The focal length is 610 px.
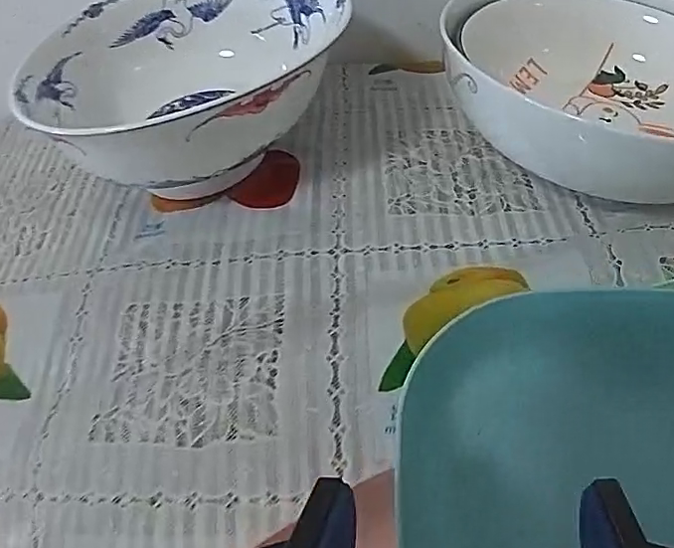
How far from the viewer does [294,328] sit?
0.255 m

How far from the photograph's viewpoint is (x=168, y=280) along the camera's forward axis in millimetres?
284

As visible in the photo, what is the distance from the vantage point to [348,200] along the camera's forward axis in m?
0.307

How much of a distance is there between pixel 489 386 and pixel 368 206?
142mm

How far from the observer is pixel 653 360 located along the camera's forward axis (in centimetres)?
17.7

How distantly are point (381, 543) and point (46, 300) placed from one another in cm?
20.5

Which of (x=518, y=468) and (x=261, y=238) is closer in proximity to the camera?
(x=518, y=468)

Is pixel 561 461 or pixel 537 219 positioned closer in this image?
pixel 561 461

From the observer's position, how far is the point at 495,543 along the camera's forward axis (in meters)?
0.158

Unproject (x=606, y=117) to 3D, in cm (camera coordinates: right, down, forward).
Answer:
(15.1, -9.4, 32.1)

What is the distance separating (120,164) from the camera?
0.856 ft

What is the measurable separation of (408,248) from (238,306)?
0.268ft

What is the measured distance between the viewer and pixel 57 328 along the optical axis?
27.1 cm

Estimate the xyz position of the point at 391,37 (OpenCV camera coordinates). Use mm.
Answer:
(31, -163, 400)

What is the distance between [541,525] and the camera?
0.161 m

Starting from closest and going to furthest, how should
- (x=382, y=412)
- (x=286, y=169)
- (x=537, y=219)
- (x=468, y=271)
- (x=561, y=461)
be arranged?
(x=561, y=461), (x=382, y=412), (x=468, y=271), (x=537, y=219), (x=286, y=169)

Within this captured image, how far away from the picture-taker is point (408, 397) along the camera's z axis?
0.165 m

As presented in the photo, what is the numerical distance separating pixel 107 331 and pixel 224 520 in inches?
4.24

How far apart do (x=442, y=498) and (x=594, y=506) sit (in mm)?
69

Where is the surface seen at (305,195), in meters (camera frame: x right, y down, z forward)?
(-0.017, -0.040, 0.315)

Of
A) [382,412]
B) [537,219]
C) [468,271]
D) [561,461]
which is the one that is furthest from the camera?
[537,219]

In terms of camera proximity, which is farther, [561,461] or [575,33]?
[575,33]

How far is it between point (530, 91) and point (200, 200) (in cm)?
19.9
